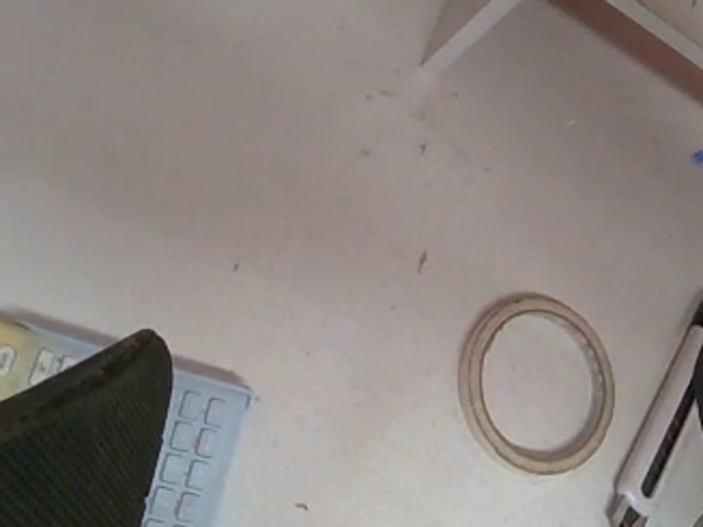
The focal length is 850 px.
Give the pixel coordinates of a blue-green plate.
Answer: No blue-green plate visible
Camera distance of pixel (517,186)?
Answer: 47.1 centimeters
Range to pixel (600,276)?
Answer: 47.9 centimeters
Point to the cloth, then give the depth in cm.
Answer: Cloth not found
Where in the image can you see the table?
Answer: (424,377)
